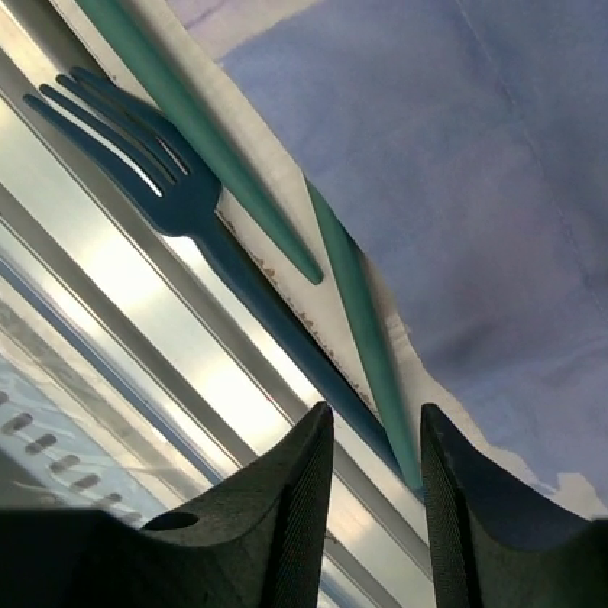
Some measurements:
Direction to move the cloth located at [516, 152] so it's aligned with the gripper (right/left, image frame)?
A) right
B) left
B) left
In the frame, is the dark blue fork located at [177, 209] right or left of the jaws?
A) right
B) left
B) left
